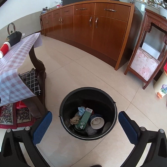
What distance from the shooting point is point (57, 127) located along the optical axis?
458 millimetres

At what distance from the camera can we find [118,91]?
664 mm

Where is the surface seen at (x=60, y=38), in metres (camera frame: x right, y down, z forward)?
(-0.462, -0.931, 1.371)

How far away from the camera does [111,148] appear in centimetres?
36.3

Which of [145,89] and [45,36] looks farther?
[45,36]

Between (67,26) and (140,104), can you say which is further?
(67,26)

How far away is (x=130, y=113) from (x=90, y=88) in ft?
1.436

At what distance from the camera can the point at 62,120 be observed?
272 mm

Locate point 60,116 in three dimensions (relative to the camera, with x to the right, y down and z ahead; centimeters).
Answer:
(-9.3, 12.7, 28.3)

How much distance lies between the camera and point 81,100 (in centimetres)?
43.7

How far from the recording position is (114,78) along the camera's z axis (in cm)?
76.4

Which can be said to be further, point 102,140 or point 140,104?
point 140,104

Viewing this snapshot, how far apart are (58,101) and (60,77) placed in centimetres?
26.5

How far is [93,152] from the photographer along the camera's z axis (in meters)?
0.355

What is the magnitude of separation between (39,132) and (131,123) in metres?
0.103

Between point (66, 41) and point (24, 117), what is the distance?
1372 millimetres

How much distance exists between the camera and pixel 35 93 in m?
0.499
